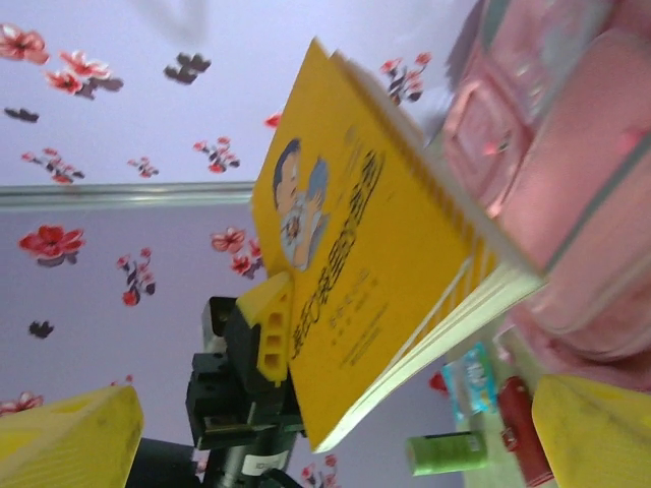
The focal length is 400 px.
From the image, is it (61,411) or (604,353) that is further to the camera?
(604,353)

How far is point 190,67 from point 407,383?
64.6 centimetres

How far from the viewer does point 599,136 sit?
0.272 metres

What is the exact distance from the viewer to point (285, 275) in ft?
0.803

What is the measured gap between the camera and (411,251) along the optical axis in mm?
146

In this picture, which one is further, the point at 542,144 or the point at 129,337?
the point at 129,337

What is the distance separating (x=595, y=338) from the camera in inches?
12.01

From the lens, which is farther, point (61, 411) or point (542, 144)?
point (542, 144)

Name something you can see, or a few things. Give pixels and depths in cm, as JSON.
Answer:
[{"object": "book", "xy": [387, 244], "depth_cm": 15.9}, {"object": "green tube", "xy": [448, 452], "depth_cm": 55.4}, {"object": "bag", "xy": [570, 183], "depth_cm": 30.5}]

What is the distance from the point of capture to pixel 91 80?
0.531m

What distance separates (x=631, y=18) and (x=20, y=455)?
349 mm

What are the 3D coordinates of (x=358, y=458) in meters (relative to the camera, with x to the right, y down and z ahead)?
(0.054, 0.382, 0.704)

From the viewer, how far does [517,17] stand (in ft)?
1.216

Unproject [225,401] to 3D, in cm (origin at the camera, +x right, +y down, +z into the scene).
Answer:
(-6.3, 9.5, 24.0)

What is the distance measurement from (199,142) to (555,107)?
54.9cm

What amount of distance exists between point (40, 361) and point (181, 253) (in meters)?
0.303

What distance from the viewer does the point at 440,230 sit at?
13.4 cm

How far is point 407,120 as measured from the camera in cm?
18.2
